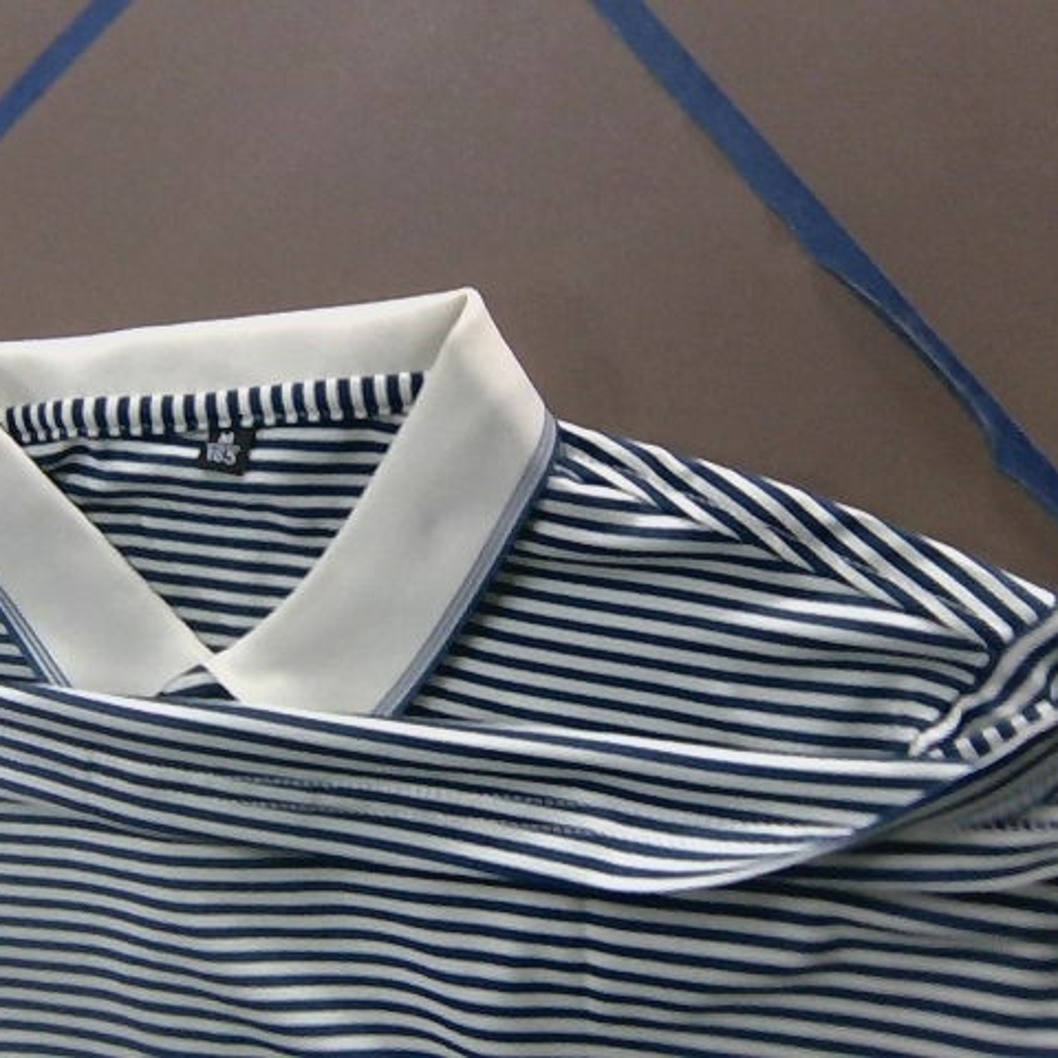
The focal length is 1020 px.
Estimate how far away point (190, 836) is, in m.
0.284
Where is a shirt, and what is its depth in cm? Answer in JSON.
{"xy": [274, 693], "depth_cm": 28.1}
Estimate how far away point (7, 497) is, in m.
0.298
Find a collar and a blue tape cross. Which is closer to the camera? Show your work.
Collar: pixel (362, 629), depth ≈ 27.9 cm
Blue tape cross: pixel (847, 258), depth ≈ 24.8 cm
Comparison: 24.8 < 27.9
Closer to the camera: blue tape cross
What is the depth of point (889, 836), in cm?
23.3
